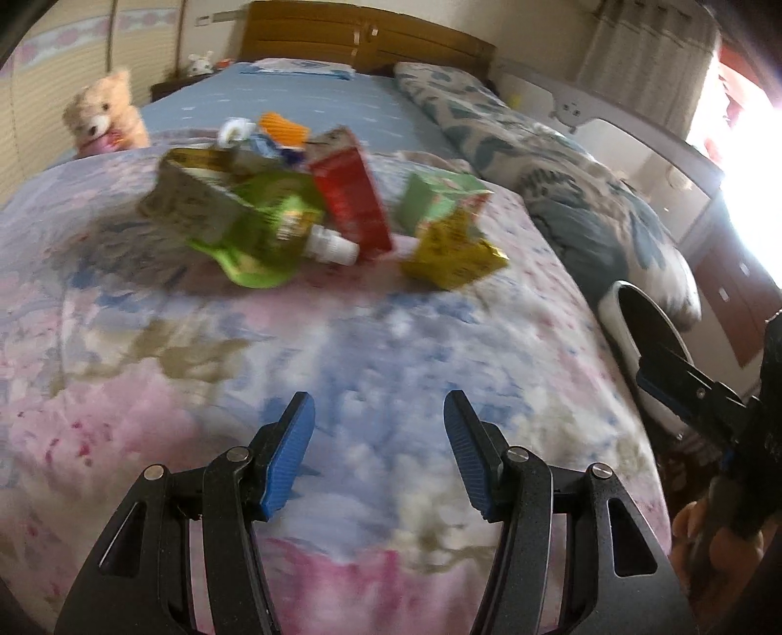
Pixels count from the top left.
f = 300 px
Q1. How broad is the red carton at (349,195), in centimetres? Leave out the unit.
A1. 3.1

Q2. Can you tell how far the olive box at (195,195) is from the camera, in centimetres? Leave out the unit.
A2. 14.3

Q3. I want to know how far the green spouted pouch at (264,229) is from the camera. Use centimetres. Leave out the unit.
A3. 15.4

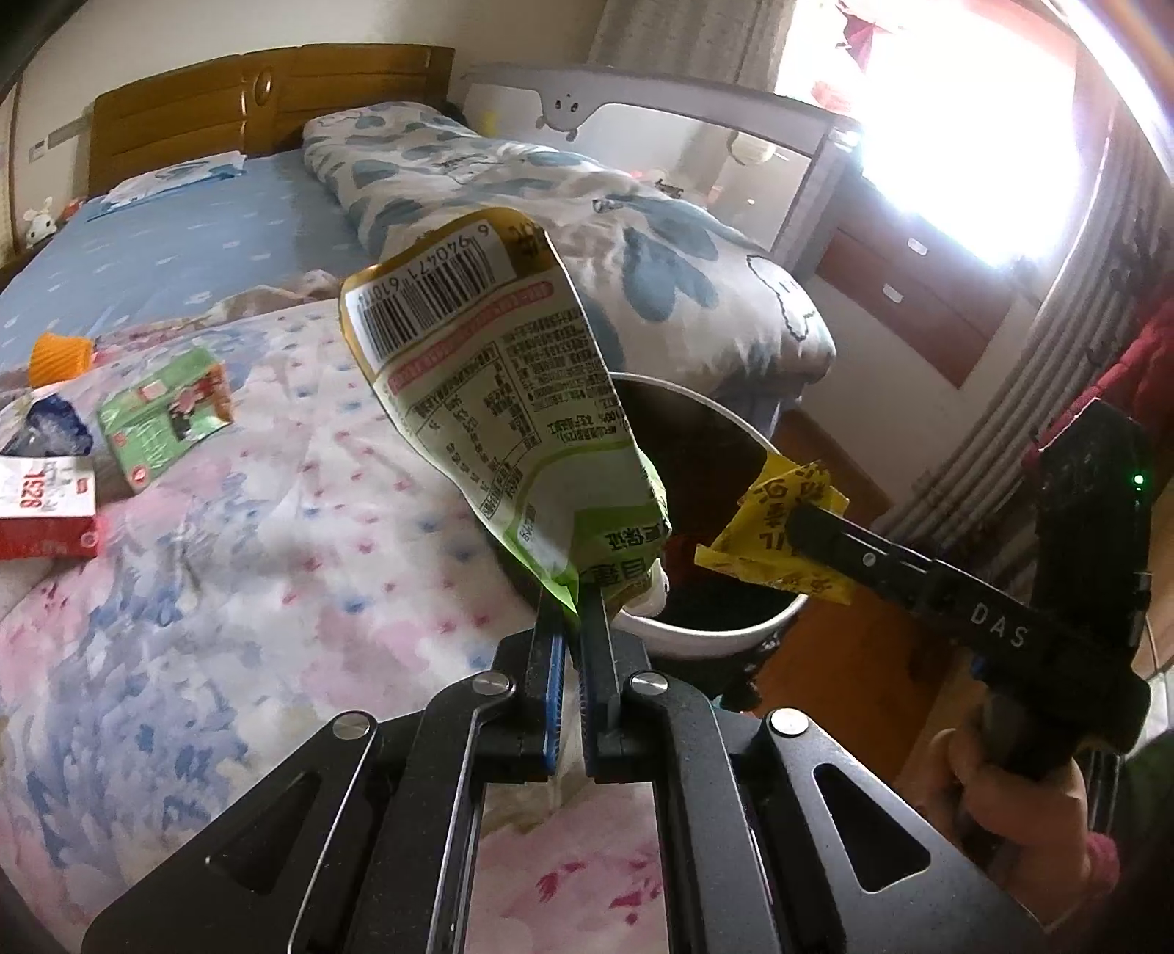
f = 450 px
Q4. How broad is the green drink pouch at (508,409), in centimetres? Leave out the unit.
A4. 4.3

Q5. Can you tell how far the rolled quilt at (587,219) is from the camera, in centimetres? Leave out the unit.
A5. 46.6

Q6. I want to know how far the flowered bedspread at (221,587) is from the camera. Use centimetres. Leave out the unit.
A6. 15.8

